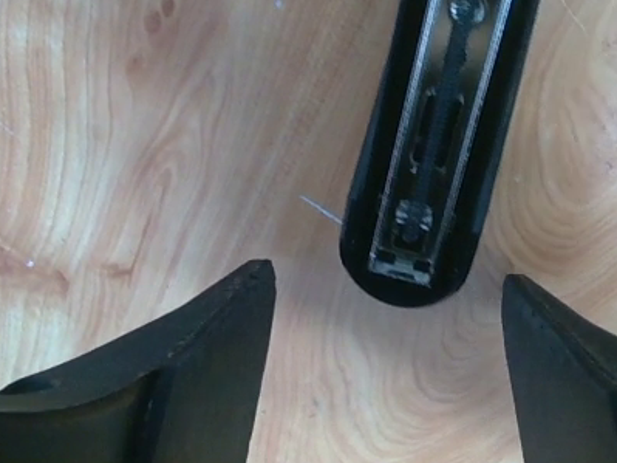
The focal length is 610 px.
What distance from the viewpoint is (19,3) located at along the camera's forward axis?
0.144 metres

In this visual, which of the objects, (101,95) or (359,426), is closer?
(101,95)

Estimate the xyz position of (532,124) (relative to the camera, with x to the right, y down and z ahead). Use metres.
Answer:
(0.049, -0.023, 0.127)

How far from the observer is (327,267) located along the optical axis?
15.9 centimetres

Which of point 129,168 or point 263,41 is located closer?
point 263,41

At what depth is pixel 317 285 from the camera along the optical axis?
0.533ft

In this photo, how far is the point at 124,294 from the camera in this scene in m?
0.181

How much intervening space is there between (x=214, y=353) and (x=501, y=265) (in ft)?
0.249

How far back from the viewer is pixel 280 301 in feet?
0.552

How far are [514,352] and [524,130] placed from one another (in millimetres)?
50

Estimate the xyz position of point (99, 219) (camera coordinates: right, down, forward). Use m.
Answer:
(-0.055, -0.003, 0.169)

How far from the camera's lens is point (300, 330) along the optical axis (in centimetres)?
17.2

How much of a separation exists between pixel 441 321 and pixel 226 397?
0.067 meters

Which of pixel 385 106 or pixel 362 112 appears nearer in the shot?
pixel 385 106

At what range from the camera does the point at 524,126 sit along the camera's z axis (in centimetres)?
12.8

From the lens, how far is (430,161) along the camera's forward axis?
11.4 centimetres

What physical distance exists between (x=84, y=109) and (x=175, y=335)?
7.8 cm

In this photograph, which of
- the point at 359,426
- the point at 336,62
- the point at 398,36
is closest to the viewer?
the point at 398,36

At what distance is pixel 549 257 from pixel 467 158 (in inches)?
1.77

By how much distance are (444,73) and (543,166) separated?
40 millimetres

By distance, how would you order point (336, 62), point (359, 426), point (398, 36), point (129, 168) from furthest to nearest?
1. point (359, 426)
2. point (129, 168)
3. point (336, 62)
4. point (398, 36)

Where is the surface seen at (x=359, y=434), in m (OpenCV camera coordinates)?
(0.016, 0.062, 0.186)

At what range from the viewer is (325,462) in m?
0.196
